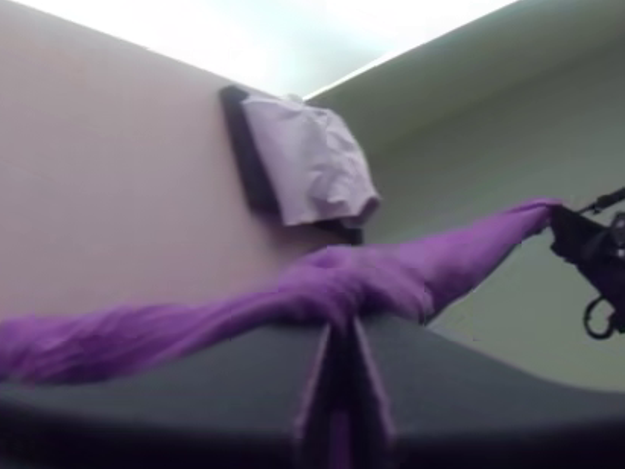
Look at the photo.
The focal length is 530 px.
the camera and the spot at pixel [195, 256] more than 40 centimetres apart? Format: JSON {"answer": true}
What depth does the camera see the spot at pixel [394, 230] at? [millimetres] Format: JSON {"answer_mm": 2141}
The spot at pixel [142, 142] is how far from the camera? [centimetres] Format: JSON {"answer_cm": 51.0}
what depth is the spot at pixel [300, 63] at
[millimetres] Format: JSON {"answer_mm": 1075}
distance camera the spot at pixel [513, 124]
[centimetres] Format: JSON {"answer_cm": 196.8}
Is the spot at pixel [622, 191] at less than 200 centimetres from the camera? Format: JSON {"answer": true}
